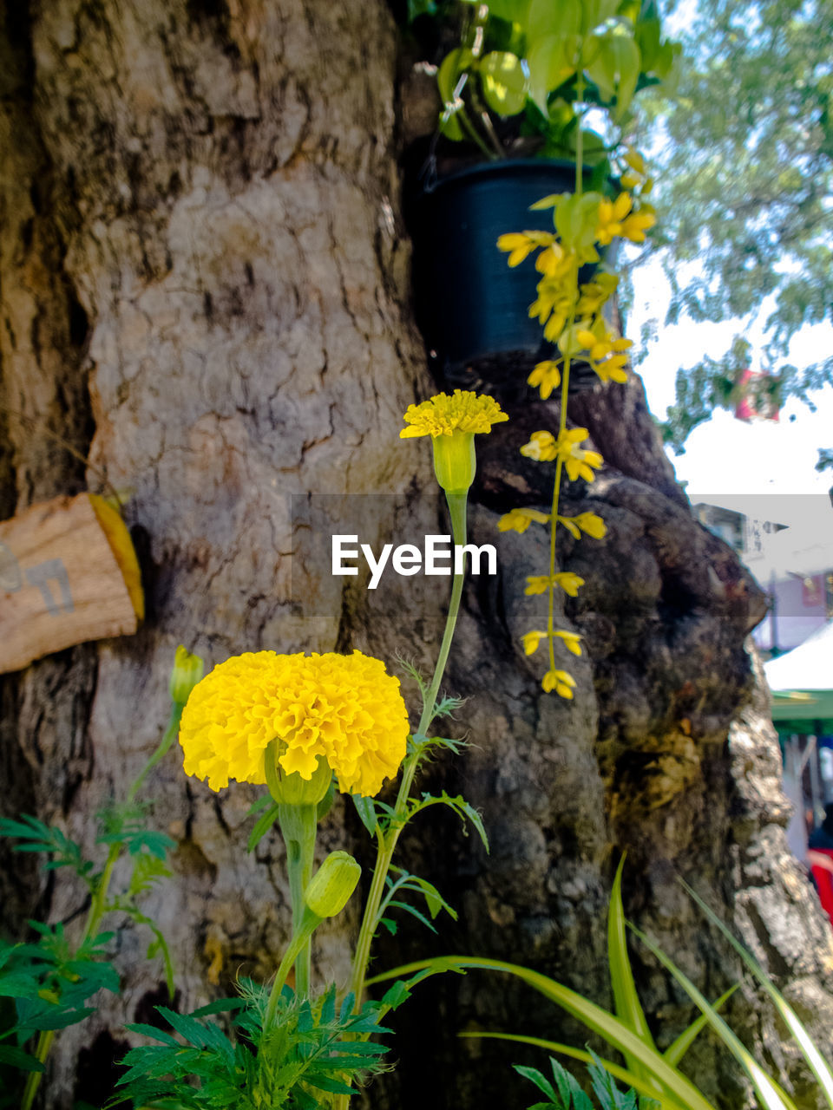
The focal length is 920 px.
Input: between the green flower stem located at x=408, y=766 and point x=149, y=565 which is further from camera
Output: Point x=149, y=565.
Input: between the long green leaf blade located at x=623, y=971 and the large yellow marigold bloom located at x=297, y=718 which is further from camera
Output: The long green leaf blade.
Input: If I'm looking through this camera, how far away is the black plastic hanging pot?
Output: 57.5 cm.
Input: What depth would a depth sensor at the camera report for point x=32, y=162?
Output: 60.8 cm.
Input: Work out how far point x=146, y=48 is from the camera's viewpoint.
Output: 56.1 cm.
